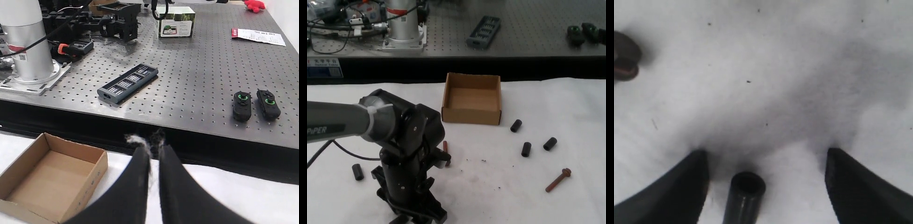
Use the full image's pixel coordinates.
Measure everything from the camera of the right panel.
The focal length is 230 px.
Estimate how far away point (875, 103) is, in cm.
12.3
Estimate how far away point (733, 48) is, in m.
0.104
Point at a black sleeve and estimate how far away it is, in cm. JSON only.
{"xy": [747, 196], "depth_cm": 11.2}
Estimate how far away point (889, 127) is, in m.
0.130
